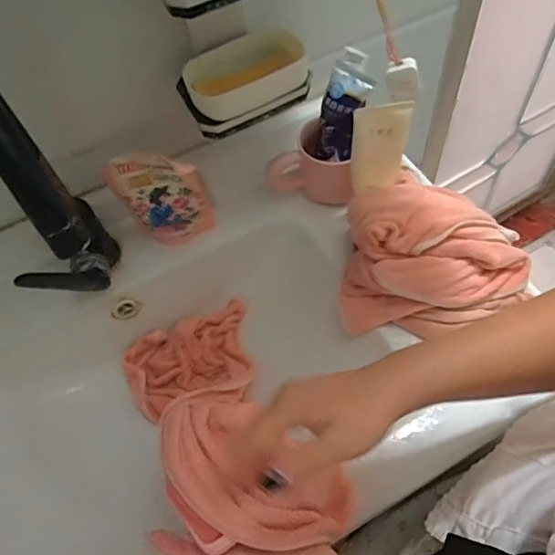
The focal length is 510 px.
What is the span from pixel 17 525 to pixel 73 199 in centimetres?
34.1

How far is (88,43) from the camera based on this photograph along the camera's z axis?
52.0 centimetres

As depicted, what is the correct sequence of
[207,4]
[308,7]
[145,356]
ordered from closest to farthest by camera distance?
[207,4] → [308,7] → [145,356]

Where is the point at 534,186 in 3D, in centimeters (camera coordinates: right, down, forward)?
(70.8, -25.0, 141.2)

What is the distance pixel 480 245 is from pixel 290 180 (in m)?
0.234

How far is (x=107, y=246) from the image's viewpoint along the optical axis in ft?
1.977

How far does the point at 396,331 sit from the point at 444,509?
179 millimetres

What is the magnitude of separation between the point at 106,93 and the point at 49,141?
0.283 feet

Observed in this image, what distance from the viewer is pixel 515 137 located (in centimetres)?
112.2

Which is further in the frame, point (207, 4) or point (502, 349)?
point (207, 4)

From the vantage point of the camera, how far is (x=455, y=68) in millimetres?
823

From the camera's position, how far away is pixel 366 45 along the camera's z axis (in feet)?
1.987

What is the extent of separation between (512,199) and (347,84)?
1071mm

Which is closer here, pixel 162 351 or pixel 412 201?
pixel 412 201

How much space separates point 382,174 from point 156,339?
34.7 centimetres

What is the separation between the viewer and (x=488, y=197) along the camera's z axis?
145.6cm

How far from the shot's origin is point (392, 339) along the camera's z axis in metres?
0.556

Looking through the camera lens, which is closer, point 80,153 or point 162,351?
point 80,153

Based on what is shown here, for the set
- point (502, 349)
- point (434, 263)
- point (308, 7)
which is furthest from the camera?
point (308, 7)

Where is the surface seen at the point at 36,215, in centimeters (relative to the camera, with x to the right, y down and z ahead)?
(-14.4, -3.7, 30.5)

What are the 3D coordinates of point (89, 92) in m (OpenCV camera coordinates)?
(-0.202, -0.199, 0.550)

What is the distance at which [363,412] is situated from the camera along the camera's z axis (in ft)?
1.089

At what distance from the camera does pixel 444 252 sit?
0.504 m
